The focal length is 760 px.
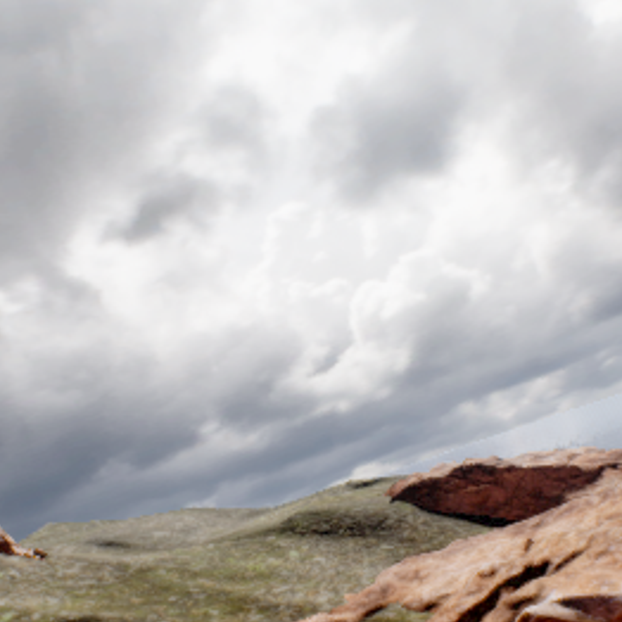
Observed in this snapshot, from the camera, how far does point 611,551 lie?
176ft

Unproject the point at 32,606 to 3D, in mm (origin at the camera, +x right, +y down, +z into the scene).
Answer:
(-25207, 27123, 65182)

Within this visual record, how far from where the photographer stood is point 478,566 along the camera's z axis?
63.9m

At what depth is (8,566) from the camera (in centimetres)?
7592

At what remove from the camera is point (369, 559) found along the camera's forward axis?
7554 centimetres

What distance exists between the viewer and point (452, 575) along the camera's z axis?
6400 cm

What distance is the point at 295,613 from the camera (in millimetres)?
62080

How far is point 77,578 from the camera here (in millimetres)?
74553

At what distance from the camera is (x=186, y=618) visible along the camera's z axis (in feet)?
204

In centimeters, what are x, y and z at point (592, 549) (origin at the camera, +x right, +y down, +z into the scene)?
(2075, 1805, 5451)

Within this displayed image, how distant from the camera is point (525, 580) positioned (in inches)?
2201

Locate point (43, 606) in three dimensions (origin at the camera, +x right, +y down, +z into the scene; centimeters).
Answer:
(-2431, 2732, 6567)
